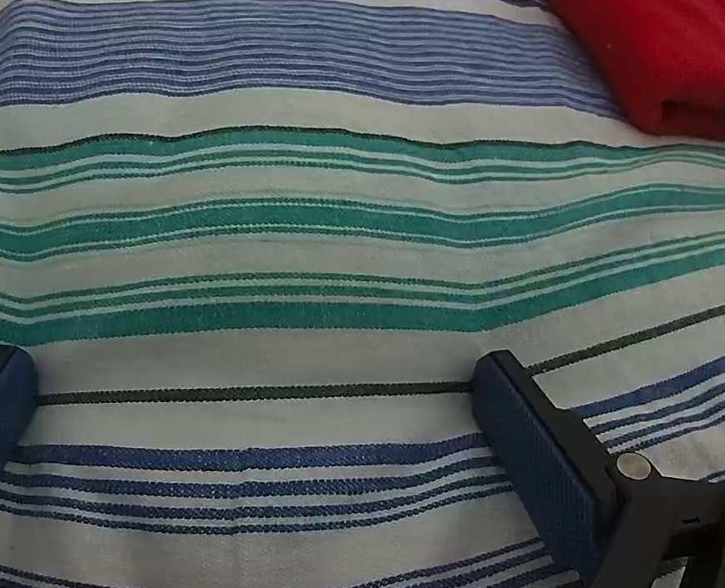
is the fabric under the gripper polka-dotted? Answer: No, it's striped.
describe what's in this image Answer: An open gripper with dark blue pads is over a white cloth with blue, green and dark stripes, and a red item sits in the upper right corner.
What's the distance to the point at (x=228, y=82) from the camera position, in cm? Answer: 11.9
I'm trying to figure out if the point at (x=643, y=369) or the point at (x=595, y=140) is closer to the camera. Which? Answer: point at (x=643, y=369)
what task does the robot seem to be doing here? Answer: Possibly handling or tidying cloth, but the gripper is open and holding nothing visible, so the exact task isn't clear.
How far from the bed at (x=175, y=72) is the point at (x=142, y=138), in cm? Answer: 2.5
